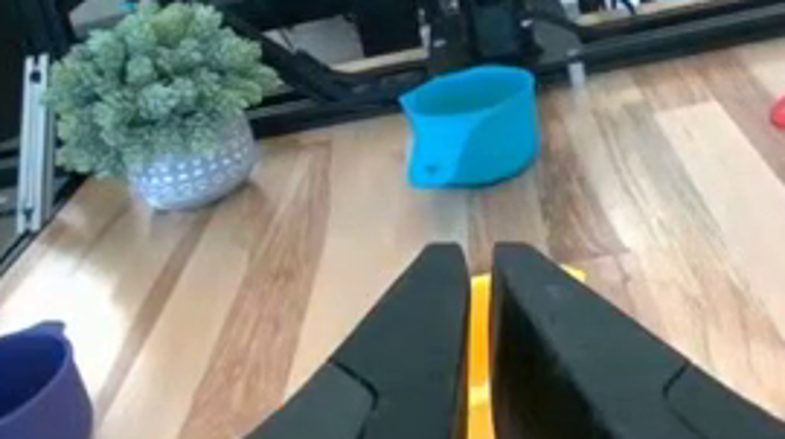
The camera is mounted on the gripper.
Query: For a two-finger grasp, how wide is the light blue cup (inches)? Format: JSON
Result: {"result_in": 3}
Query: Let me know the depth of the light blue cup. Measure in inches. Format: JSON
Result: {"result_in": 25}
